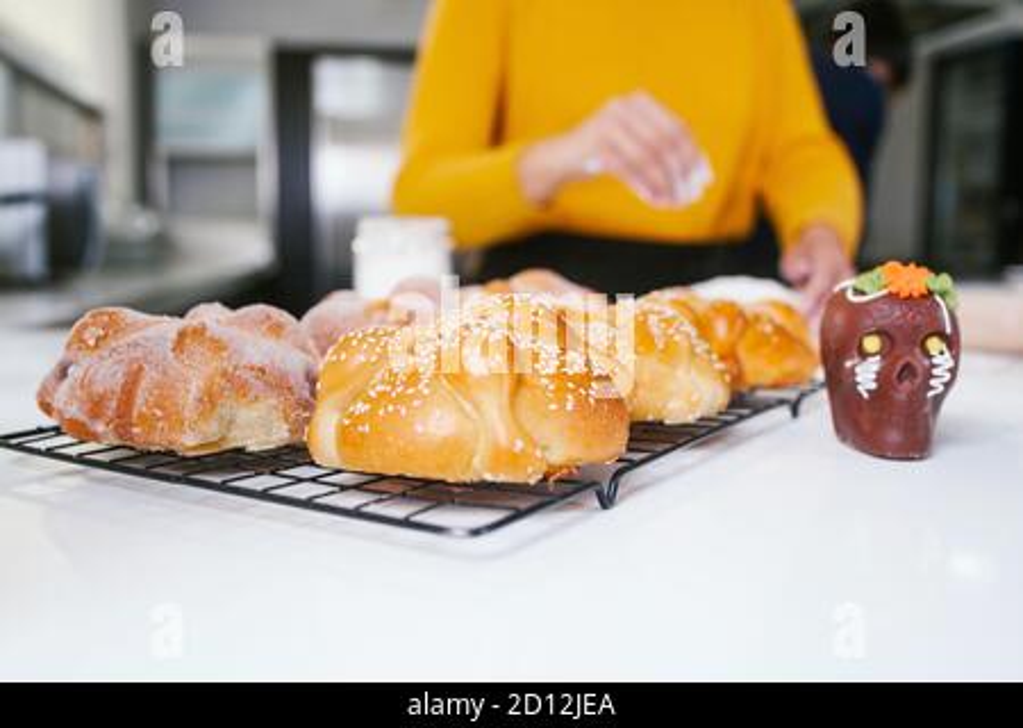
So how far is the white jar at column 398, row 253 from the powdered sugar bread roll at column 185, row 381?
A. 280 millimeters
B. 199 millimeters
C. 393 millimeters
C
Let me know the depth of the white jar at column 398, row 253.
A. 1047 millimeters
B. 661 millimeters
A
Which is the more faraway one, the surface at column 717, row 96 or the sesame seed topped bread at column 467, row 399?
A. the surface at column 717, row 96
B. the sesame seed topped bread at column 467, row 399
A
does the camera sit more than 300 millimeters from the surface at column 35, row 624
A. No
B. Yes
B
